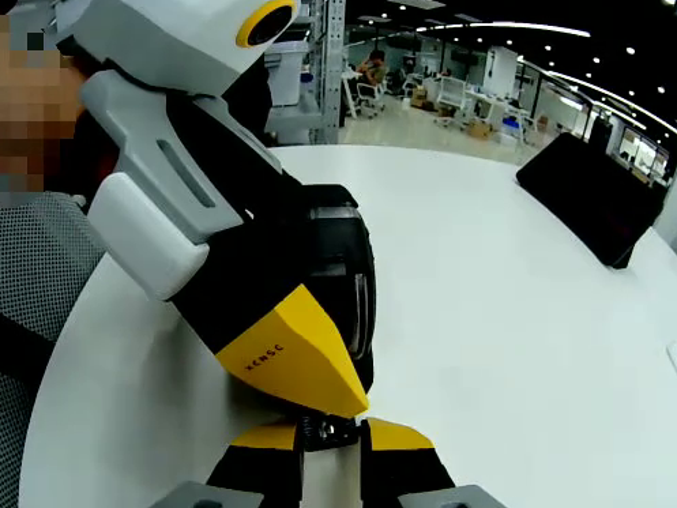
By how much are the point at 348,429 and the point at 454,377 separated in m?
0.073

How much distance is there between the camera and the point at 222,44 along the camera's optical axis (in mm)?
70

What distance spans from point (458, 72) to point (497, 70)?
31.11 inches

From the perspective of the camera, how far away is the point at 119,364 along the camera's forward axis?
130mm

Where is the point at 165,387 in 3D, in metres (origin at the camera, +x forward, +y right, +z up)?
(0.126, -0.096, -0.072)

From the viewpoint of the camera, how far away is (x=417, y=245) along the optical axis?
0.240 meters

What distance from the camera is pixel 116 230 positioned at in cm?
5.1

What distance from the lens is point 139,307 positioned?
16.8cm

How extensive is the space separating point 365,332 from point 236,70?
0.115 meters

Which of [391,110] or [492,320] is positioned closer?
[492,320]

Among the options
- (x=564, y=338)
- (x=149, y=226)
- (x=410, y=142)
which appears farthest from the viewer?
(x=410, y=142)

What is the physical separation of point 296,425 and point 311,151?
0.399 m

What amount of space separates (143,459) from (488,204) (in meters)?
0.400

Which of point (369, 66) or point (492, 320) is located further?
point (369, 66)

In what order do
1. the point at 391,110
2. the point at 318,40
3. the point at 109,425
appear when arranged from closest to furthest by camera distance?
the point at 109,425
the point at 318,40
the point at 391,110

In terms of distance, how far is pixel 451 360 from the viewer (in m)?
0.154

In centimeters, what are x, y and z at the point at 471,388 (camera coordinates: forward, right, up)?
(13.9, 7.7, -7.6)

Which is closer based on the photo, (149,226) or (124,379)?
(149,226)

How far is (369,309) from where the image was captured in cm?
10.4

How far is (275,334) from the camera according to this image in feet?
0.226

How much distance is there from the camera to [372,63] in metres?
3.429

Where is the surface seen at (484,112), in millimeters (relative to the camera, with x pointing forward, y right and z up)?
(3409, 2079, 2070)

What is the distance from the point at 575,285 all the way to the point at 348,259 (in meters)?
0.265
